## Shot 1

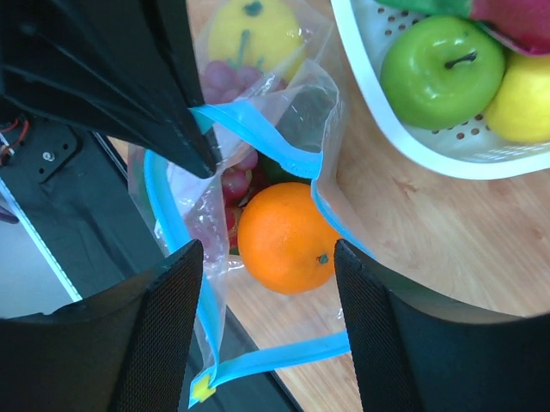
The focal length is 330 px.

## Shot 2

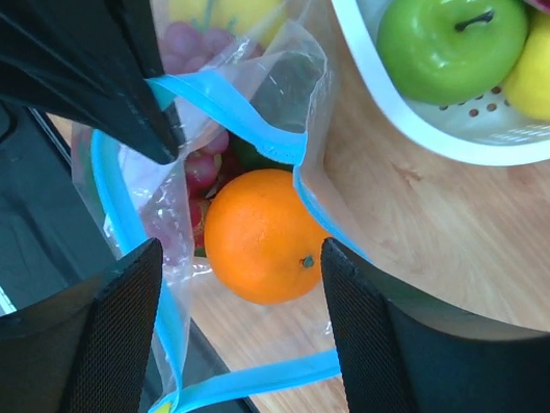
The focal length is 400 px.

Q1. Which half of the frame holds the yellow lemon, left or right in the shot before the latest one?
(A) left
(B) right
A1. (B)

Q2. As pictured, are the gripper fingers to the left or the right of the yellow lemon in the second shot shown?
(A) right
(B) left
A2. (B)

